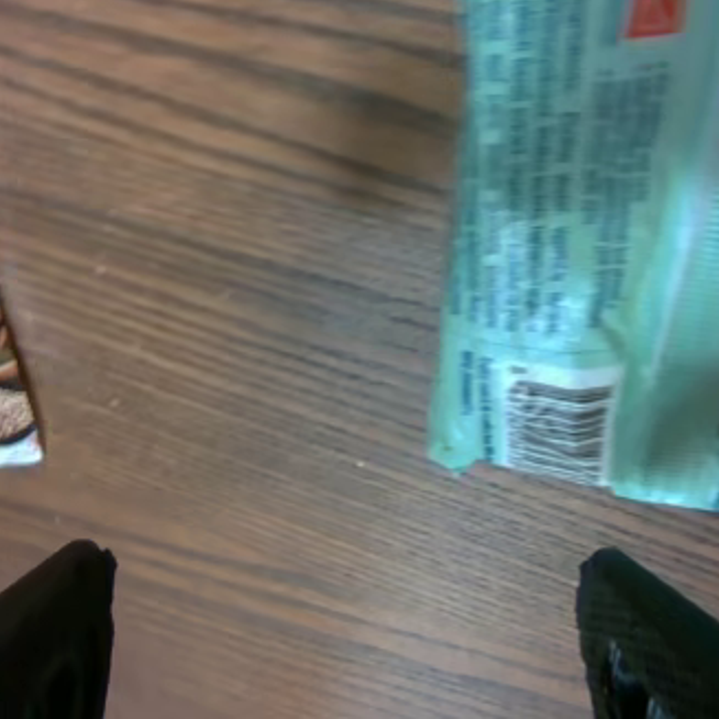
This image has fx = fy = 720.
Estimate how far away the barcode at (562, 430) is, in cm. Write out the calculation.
True size ≈ 1.3 cm
Edges: (509, 423), (602, 436)
Apparent size = √((602 - 509)² + (436 - 423)²) = 94 px
Distance from the camera = focal length × true size / apparent size = 720 × 1.3 / 94 = 10.0 cm
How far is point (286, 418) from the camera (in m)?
0.149
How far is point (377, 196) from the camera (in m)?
0.113
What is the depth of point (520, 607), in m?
0.160
